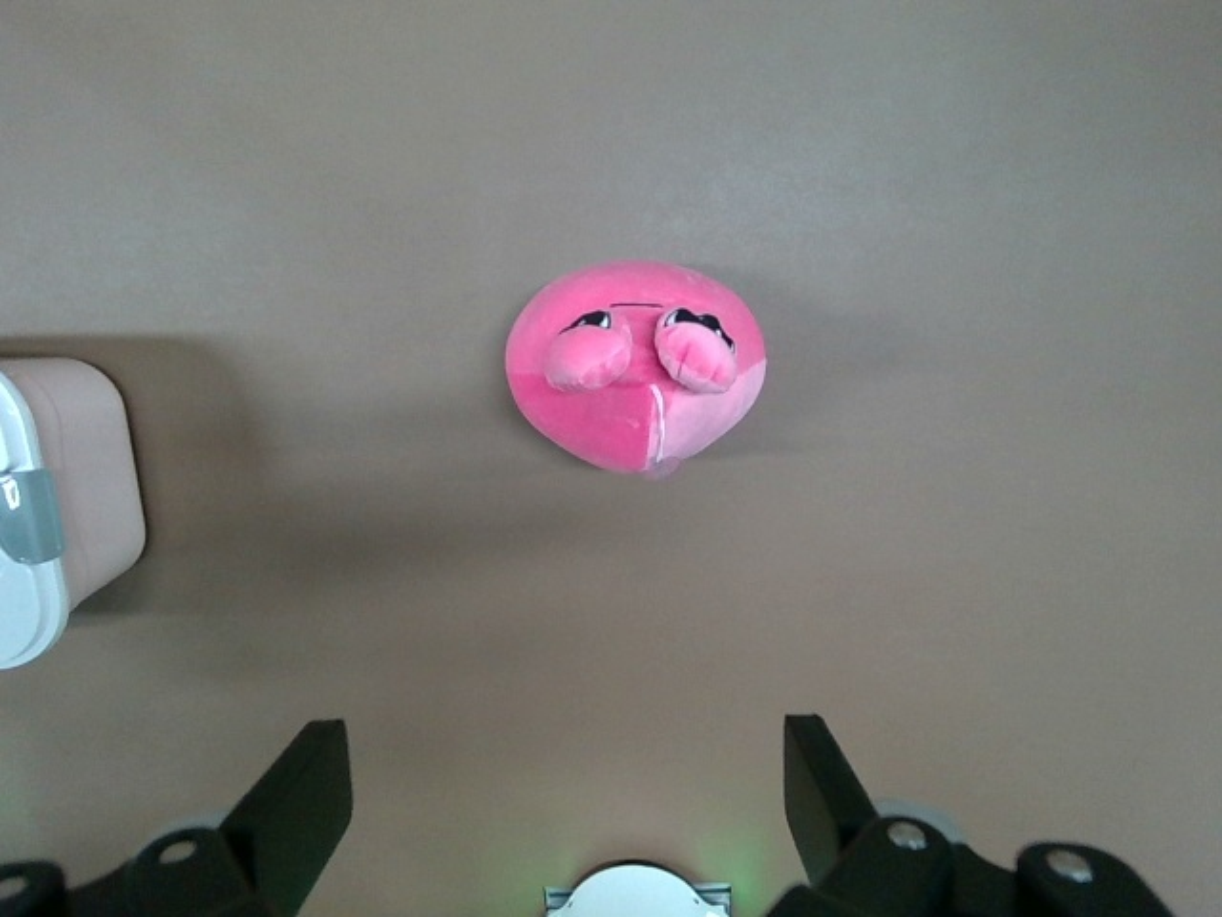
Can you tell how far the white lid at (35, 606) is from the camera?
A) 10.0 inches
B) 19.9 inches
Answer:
B
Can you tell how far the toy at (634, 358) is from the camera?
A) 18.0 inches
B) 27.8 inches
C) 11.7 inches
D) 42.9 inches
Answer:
A
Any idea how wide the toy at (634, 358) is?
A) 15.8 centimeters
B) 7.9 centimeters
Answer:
A
